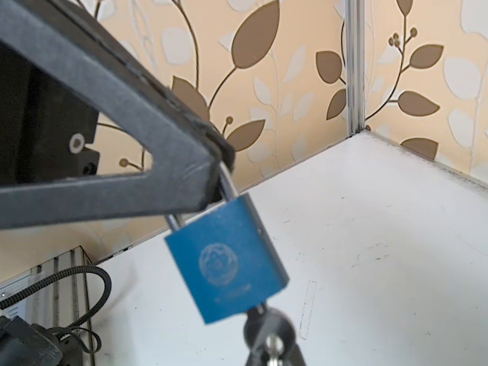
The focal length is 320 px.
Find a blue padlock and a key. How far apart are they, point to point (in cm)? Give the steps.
Blue padlock: at (226, 260), depth ~ 7.9 cm
Key: at (269, 329), depth ~ 8.7 cm
Offset in the image plane ~ 2.2 cm
Depth offset = 8.7 - 7.9 = 0.8 cm
Total distance = sqrt(offset in the image plane**2 + depth offset**2) = sqrt(2.2**2 + 0.8**2) = 2.3 cm
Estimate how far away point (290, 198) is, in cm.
67.8
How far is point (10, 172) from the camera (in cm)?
9.1
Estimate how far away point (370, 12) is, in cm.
73.8
